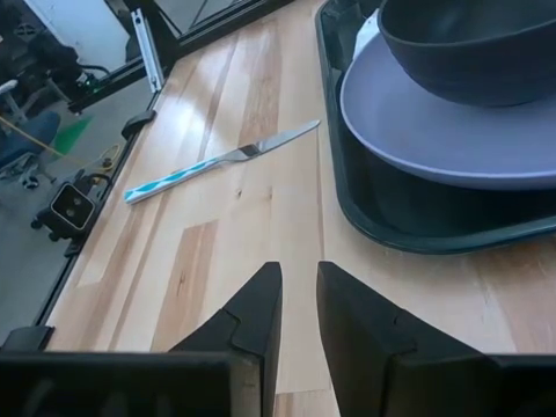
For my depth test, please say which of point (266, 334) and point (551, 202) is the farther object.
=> point (551, 202)
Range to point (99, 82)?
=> about 31.8 inches
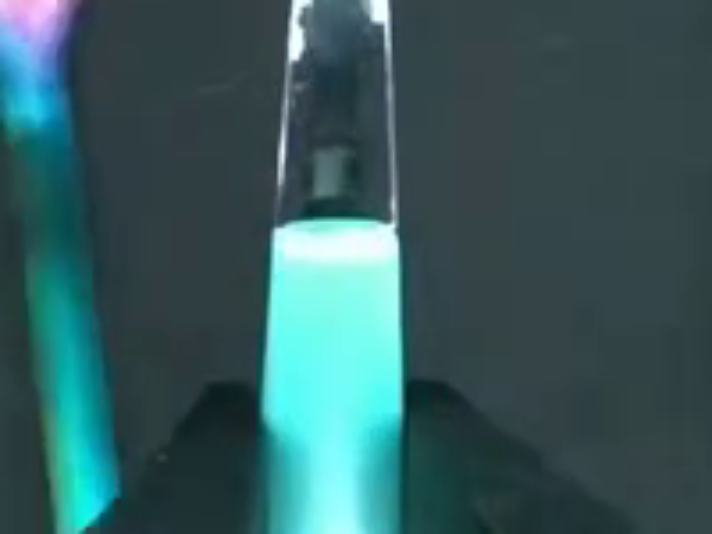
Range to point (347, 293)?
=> about 3.8 inches
